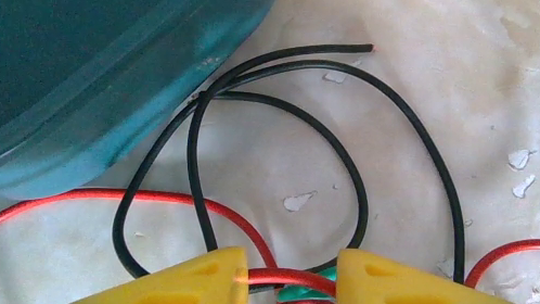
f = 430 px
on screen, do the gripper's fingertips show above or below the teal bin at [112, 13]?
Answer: Below.
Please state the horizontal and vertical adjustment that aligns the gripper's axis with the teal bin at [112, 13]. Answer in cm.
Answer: Left 7.2 centimetres and up 3.4 centimetres.
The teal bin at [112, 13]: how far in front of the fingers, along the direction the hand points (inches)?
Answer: Around 3.9 inches.
